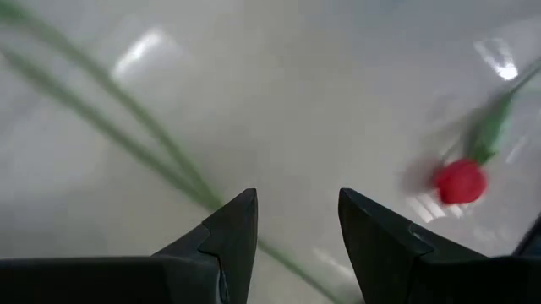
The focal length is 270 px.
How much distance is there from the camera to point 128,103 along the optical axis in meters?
0.16

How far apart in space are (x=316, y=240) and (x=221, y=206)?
0.283ft

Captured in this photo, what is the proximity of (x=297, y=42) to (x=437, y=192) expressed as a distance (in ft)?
0.65

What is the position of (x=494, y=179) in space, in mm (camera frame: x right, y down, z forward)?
(241, 27, 294)

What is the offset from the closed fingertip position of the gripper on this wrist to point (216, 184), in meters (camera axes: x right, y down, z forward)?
(-0.049, 0.002, 0.080)

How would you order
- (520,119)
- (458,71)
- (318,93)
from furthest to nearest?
(520,119)
(458,71)
(318,93)

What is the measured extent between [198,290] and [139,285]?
0.01m

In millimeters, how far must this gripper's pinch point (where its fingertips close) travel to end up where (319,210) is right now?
119

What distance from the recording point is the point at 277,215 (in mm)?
209

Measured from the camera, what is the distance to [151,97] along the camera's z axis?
0.550ft

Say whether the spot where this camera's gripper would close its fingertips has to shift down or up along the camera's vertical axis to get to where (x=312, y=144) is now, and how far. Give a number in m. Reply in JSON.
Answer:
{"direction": "up", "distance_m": 0.027}

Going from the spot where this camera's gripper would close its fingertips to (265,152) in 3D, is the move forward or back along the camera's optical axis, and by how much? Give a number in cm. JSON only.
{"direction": "forward", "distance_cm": 8.9}

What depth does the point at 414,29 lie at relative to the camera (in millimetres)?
230

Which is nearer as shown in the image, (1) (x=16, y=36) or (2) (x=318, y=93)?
(1) (x=16, y=36)

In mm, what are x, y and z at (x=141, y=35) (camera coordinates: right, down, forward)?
(-78, -71, 161)

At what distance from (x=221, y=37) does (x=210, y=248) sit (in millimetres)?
152

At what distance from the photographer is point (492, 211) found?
0.984 feet

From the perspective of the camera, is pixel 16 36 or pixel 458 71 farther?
pixel 458 71

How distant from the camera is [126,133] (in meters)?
0.17

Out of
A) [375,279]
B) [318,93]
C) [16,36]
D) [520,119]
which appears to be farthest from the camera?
[520,119]

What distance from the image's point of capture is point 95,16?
0.15m

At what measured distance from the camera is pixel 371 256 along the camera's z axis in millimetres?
78

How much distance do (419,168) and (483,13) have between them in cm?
15.9

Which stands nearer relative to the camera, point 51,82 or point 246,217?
point 246,217

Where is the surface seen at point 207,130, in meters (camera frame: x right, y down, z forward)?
(-0.044, -0.016, 0.182)

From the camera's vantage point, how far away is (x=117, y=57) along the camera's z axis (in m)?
0.16

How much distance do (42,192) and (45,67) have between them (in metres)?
0.07
